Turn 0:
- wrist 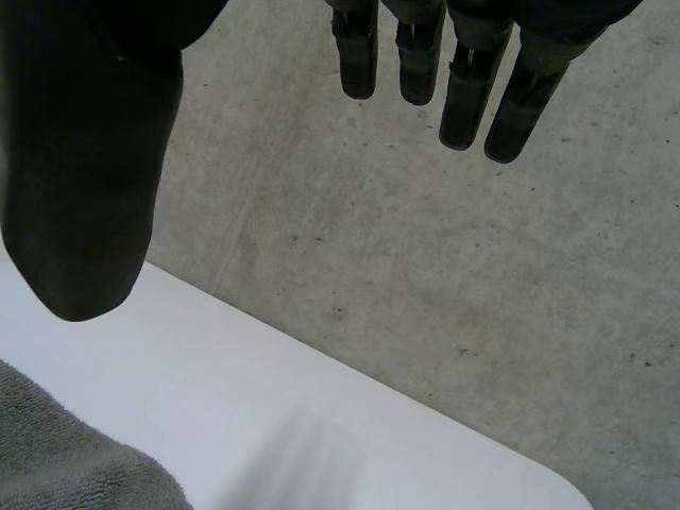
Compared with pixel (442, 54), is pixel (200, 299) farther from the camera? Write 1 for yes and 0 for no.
1

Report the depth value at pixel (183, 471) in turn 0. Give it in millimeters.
389mm

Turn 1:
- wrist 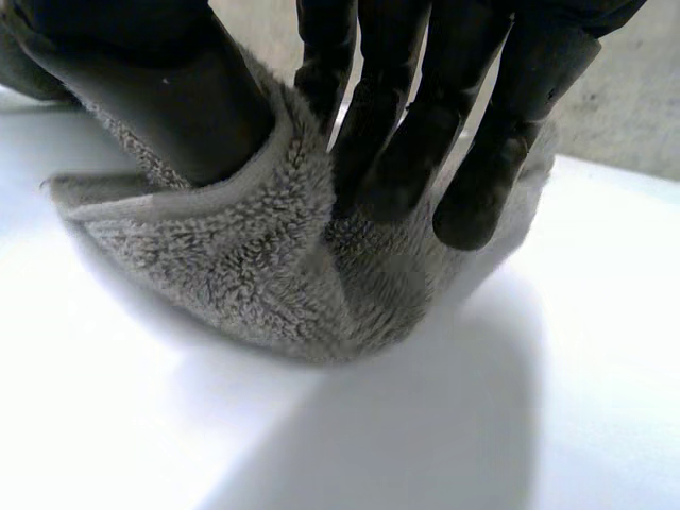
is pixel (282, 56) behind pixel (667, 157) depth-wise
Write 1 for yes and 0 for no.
1

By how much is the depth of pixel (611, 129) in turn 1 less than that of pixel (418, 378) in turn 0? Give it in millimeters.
133mm

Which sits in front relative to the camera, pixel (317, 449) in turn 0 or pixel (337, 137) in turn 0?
Pixel (317, 449) in turn 0

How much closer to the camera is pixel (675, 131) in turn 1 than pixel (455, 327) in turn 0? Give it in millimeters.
142mm

